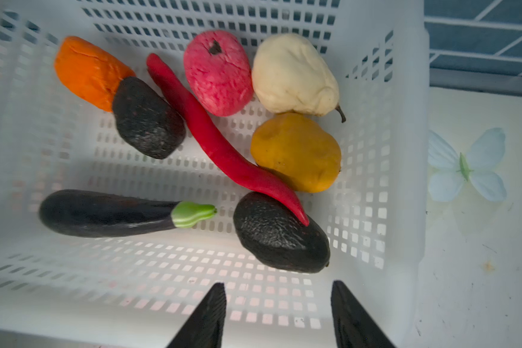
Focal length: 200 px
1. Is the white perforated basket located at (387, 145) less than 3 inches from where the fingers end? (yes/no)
no
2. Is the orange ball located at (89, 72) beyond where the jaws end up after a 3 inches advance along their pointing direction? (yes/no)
yes
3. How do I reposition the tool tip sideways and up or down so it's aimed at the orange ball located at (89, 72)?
Approximately 6.7 inches to the left and 3.3 inches up.
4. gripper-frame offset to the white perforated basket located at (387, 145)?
The fingertips will meet the white perforated basket located at (387, 145) after a gripper-frame move of 3.4 inches to the right, 1.5 inches up and 3.3 inches forward.
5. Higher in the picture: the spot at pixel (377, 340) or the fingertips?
In the picture, the fingertips appear higher than the spot at pixel (377, 340).
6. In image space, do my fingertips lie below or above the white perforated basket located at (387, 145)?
In the camera image, the fingertips are below the white perforated basket located at (387, 145).
